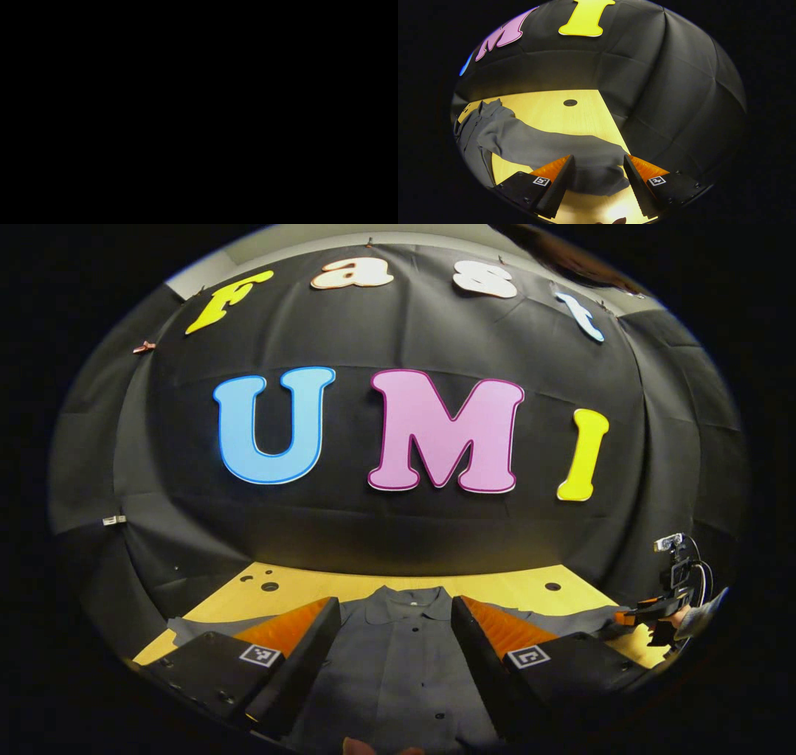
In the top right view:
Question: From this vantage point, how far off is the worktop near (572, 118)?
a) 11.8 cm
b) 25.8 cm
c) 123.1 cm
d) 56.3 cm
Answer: b) 25.8 cm

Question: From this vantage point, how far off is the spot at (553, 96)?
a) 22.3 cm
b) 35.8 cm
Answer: b) 35.8 cm

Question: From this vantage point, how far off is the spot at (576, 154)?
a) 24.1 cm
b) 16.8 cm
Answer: b) 16.8 cm

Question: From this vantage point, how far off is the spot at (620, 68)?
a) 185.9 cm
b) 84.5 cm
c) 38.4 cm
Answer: c) 38.4 cm

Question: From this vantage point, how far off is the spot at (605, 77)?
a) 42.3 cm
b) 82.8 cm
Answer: a) 42.3 cm

